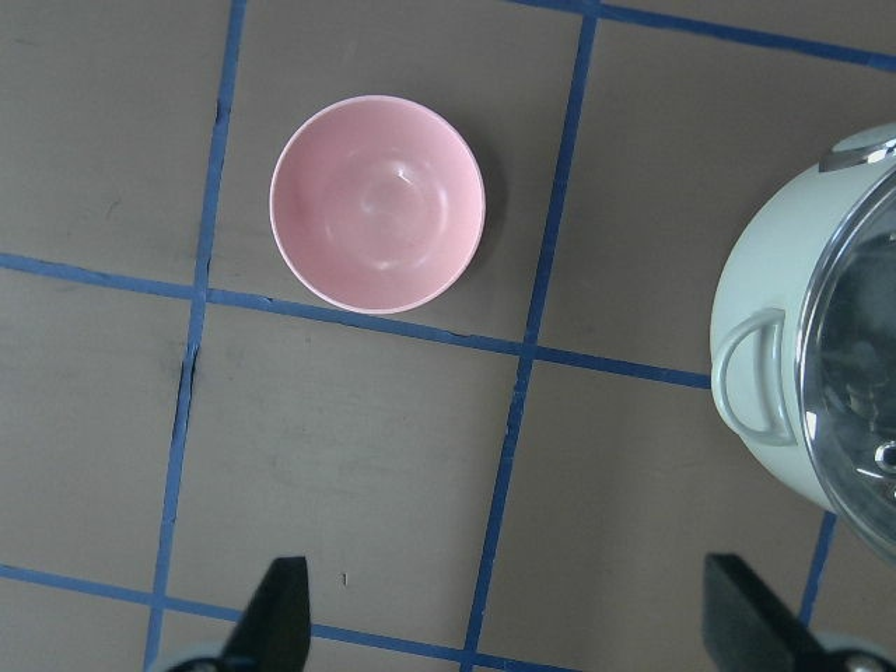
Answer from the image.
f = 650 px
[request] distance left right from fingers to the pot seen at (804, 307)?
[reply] 0.164 m to the right
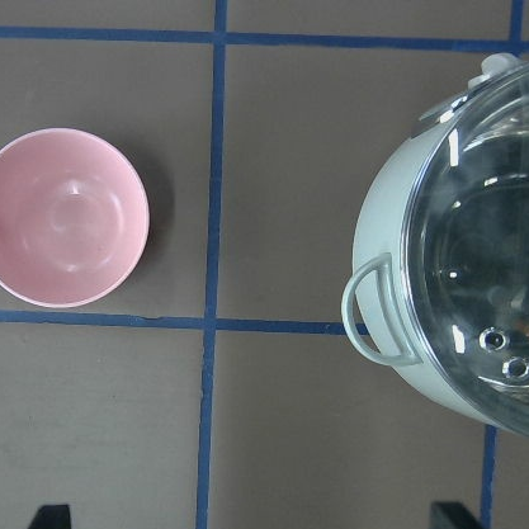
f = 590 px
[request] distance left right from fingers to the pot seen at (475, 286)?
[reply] 0.194 m to the right
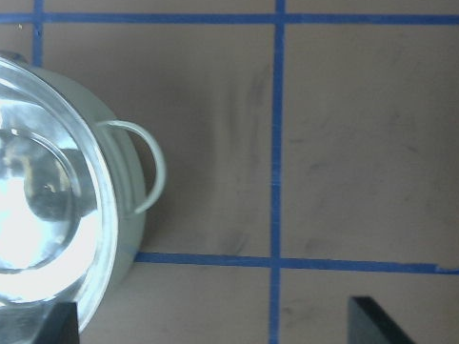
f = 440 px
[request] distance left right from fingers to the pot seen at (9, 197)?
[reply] 0.159 m to the left
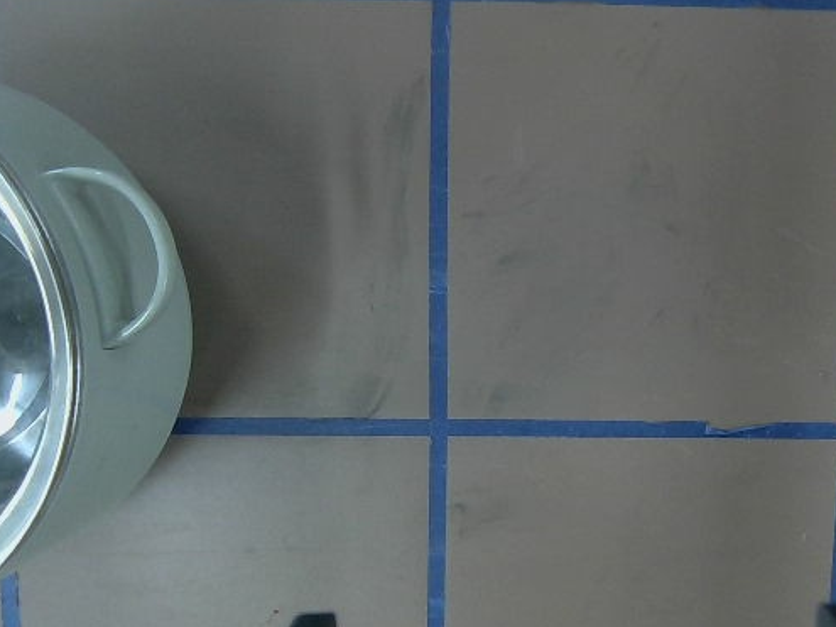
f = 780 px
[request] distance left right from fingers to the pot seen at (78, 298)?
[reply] 0.178 m to the left
